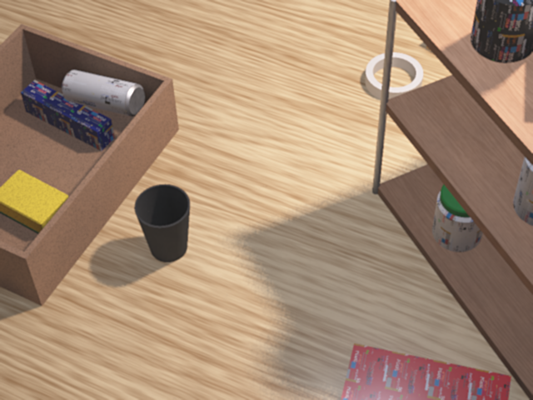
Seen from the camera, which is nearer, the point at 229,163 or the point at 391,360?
the point at 391,360

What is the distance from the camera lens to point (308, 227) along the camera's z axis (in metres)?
1.629

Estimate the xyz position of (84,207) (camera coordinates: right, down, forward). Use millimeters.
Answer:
(-273, 12, 1557)

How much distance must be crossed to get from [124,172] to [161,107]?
0.410 ft

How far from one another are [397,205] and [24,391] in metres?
0.629

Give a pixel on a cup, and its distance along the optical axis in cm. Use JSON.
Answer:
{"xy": [164, 212], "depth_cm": 159.3}

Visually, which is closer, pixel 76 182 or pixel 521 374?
pixel 521 374

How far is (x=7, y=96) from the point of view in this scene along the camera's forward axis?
1789 millimetres

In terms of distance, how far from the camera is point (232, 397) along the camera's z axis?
144.4 centimetres

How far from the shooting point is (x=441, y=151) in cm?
144.6

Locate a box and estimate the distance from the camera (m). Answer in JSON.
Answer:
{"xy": [67, 115], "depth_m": 1.722}

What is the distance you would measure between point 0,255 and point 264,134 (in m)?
0.501

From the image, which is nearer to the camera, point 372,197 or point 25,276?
point 25,276

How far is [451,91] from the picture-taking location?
59.81 inches

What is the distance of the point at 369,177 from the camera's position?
1690mm

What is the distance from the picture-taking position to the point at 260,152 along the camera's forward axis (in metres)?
1.729

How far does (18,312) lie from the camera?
5.054ft

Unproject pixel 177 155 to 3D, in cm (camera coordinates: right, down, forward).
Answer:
(-14.8, -7.4, 173.0)

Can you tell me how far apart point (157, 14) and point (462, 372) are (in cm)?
91.5
